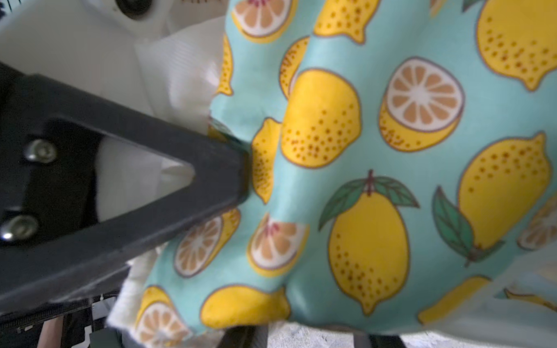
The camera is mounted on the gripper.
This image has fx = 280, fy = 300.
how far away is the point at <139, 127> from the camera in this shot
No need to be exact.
Somewhere near 9 cm.
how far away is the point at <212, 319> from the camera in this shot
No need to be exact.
Somewhere near 7 cm.
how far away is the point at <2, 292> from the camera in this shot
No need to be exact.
Somewhere near 8 cm.
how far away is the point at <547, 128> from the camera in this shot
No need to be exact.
Somewhere near 5 cm.
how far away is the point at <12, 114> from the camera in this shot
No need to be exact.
Somewhere near 9 cm.
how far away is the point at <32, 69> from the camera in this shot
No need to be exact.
Somewhere near 10 cm.
